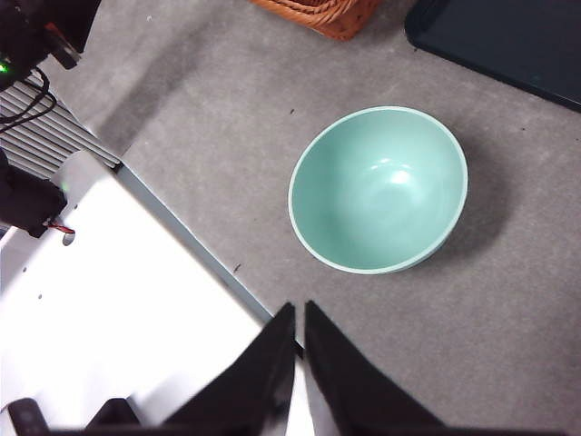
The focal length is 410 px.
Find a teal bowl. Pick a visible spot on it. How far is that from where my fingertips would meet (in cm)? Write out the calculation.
Where the fingertips would meet: pixel (300, 315), depth: about 12.3 cm
Teal bowl: pixel (378, 189), depth: about 32.7 cm
Ahead = object depth - fingertip depth = 32.7 - 12.3 = 20.4 cm
Right of the fingertips: about 6.3 cm
Down from the fingertips: about -5.2 cm
Straight-line distance = sqrt(ahead^2 + right^2 + down^2) = sqrt(20.4^2 + 6.3^2 + (-5.2)^2) = 22.0 cm
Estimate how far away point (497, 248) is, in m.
0.279
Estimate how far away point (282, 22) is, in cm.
43.7
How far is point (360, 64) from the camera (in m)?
0.377
